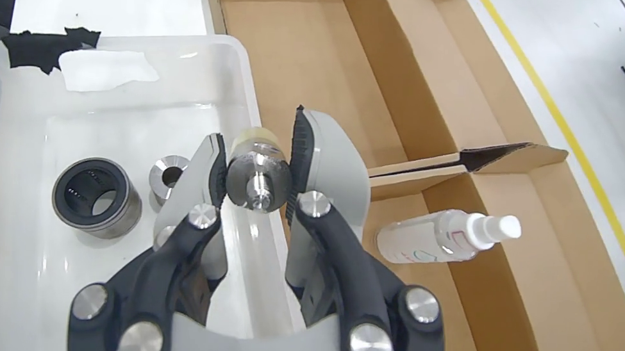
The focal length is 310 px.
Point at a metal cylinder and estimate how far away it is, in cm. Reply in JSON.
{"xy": [96, 198], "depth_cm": 27.0}
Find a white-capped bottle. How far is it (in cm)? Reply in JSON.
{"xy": [452, 233], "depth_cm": 22.8}
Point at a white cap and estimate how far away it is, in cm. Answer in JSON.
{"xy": [489, 228], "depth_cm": 20.5}
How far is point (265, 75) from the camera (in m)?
0.37
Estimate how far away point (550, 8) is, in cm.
201.0
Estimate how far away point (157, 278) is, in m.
0.07
